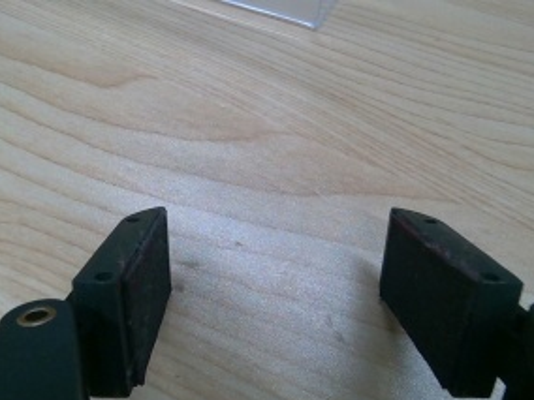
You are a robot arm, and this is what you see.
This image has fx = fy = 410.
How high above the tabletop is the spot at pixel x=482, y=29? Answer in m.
0.000

